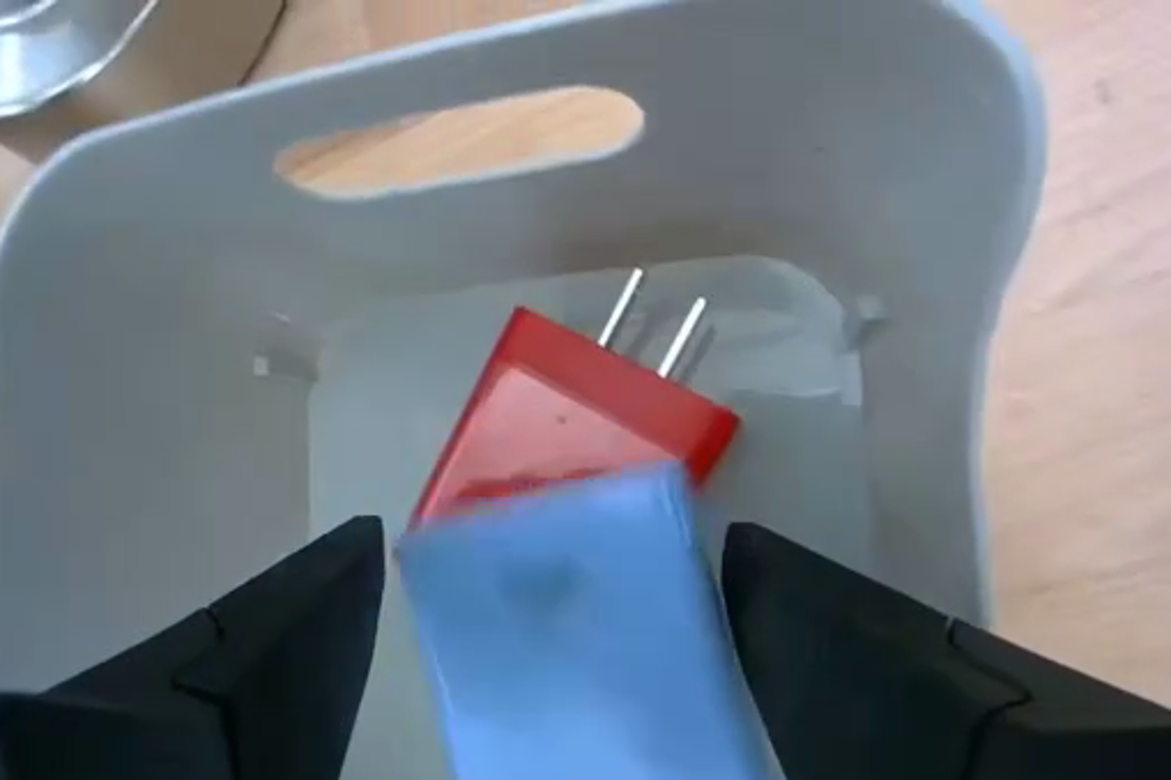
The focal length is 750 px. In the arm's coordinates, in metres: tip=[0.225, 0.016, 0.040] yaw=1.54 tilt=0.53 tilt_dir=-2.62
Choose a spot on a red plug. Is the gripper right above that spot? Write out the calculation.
Red plug: pixel (573, 415)
Going straight down, the gripper lands at: (549, 551)
Offset right in the picture ~ 0.000 m
Offset up in the picture ~ 0.022 m
Picture right, in the arm's axes = (cos(yaw), sin(yaw)) = (cos(1.54), sin(1.54)) = (0.031, 1.000)
Picture up, in the arm's axes = (-sin(yaw), cos(yaw)) = (-1.000, 0.031)
Move = offset right * picture right + offset up * picture up = 0.000 * (0.031, 1.000) + 0.022 * (-1.000, 0.031) = (-0.022, 0.001) m
Goal = tip + move = (0.225, 0.016) + (-0.022, 0.001) = (0.203, 0.017) m
Distance to move = sqrt((-0.022)**2 + 0.001**2) = 0.022 m
Lined up (within 0.02 m)? 0.022 >= 0.02, so no
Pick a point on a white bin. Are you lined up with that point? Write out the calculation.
White bin: pixel (240, 325)
Going straight down, the gripper lands at: (549, 551)
Offset right in the picture ~ -0.071 m
Offset up in the picture ~ 0.044 m
Picture right, in the arm's axes = (cos(yaw), sin(yaw)) = (cos(1.54), sin(1.54)) = (0.031, 1.000)
Picture up, in the arm's axes = (-sin(yaw), cos(yaw)) = (-1.000, 0.031)
Move = offset right * picture right + offset up * picture up = -0.071 * (0.031, 1.000) + 0.044 * (-1.000, 0.031) = (-0.046, -0.070) m
Goal = tip + move = (0.225, 0.016) + (-0.046, -0.070) = (0.179, -0.054) m
Distance to move = sqrt((-0.046)**2 + (-0.070)**2) = 0.084 m
Lined up (within 0.02 m)? 0.084 >= 0.02, so no
